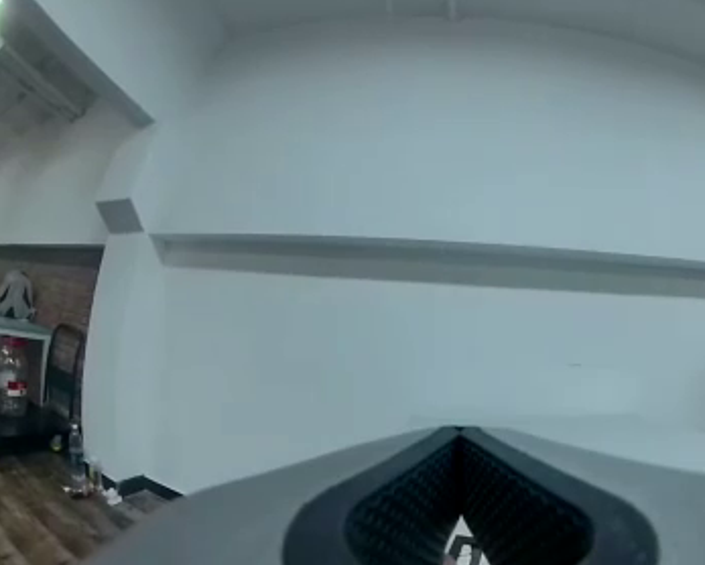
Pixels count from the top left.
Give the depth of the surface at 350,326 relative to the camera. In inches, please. The camera is 53.4 in from the surface at 350,326.
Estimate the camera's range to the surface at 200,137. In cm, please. It's 174.3 cm away.
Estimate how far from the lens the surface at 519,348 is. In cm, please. About 110.2 cm from the camera.
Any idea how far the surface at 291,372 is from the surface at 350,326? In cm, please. It comes to 34.7 cm.
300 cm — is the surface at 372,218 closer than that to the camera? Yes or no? yes
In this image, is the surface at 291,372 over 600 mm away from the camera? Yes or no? yes
